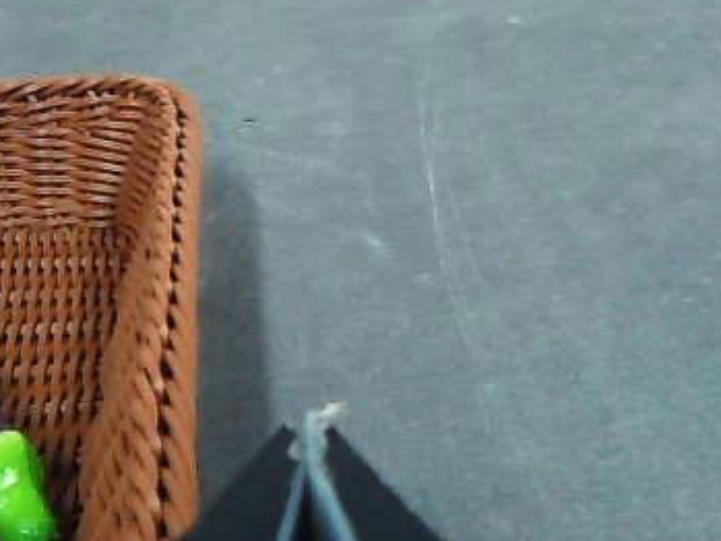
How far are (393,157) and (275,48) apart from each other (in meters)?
0.159

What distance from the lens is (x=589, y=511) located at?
0.899 ft

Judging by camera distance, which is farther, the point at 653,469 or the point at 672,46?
the point at 672,46

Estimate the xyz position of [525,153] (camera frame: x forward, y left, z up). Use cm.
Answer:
(45.5, -8.0, 5.7)

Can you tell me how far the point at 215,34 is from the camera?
1.933 feet

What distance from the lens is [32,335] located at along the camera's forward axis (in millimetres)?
323

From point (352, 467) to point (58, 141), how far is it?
0.289m

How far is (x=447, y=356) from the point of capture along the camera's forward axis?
1.084 ft

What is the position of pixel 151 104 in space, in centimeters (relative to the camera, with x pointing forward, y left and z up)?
(35.9, 8.1, 6.5)

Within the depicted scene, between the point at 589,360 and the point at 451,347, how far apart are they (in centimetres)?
4.8

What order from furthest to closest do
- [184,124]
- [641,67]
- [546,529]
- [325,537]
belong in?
[641,67] > [184,124] > [546,529] > [325,537]

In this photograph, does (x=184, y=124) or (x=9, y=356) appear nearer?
(x=9, y=356)

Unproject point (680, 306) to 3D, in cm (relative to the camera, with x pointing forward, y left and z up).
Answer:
(35.4, -11.9, -1.3)

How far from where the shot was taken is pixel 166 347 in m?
0.240

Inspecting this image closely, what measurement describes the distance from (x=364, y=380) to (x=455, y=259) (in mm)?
84

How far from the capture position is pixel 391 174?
1.433 feet

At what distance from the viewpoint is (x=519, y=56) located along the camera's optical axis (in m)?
0.555

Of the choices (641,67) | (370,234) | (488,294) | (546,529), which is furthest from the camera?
(641,67)

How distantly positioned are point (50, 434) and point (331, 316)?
0.111 m

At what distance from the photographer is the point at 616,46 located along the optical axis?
567mm

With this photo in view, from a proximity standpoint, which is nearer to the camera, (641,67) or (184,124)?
(184,124)

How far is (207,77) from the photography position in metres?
0.531

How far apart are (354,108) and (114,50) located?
170 mm
